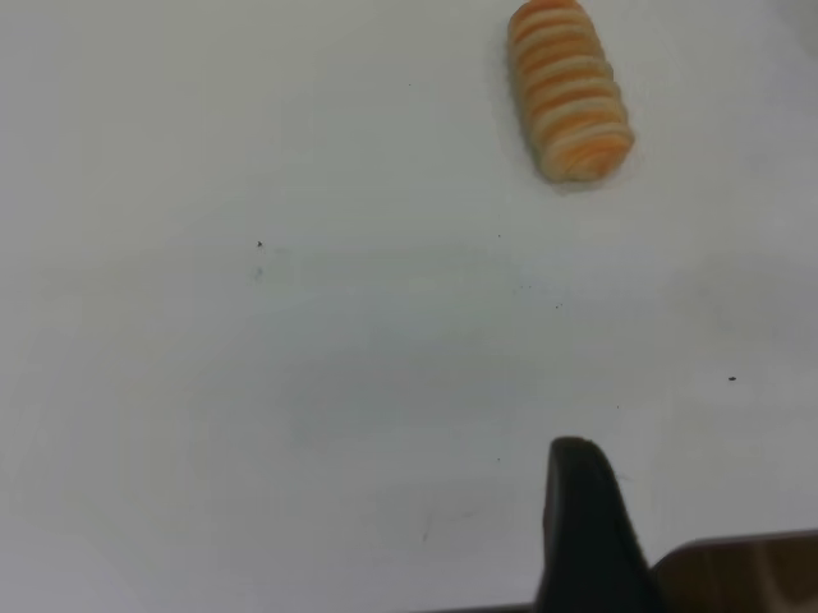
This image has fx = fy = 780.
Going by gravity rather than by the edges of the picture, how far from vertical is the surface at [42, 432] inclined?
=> 90 deg.
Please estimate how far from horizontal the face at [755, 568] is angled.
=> 1 deg.
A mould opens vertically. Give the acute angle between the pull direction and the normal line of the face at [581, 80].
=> 3 deg.
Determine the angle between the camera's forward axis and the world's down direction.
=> 27 deg.
